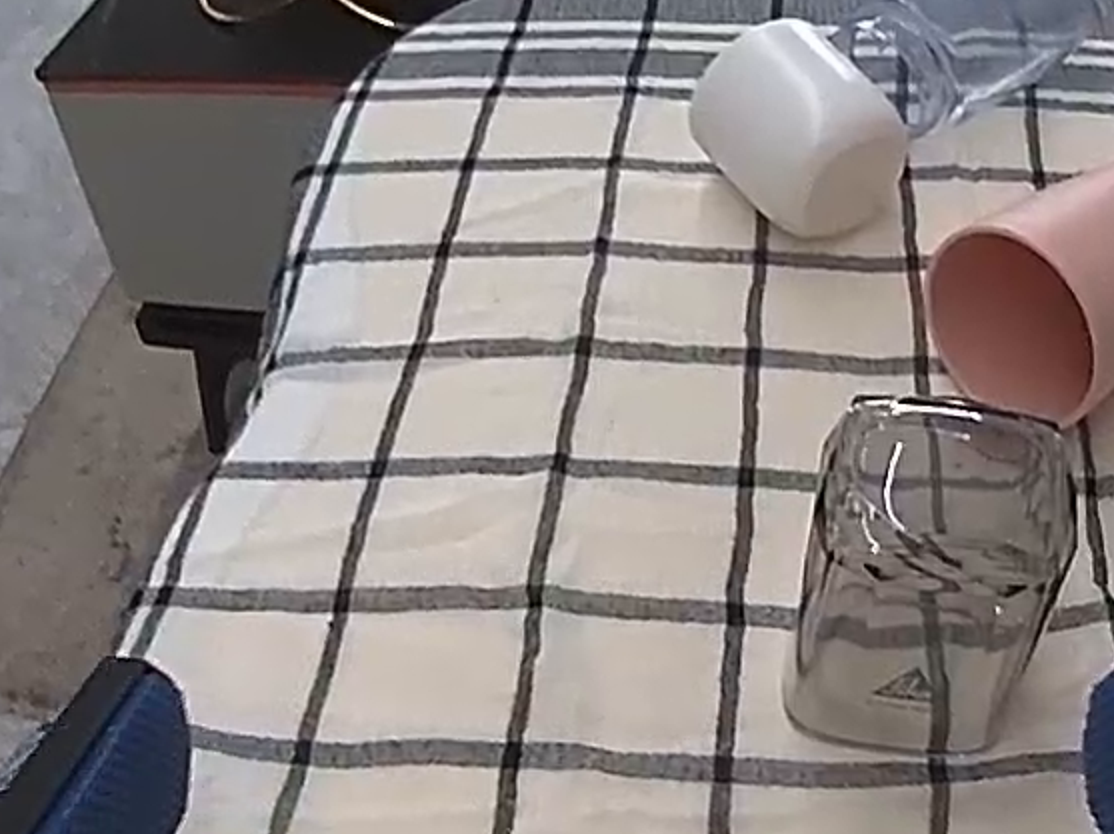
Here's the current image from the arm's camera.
How wide is the white cup at (x=789, y=113) where the fingers would close on it in cm? Answer: About 8.4 cm.
How far is the white cup at (x=789, y=113) from where the picture was taken in cm? Answer: About 43.7 cm.
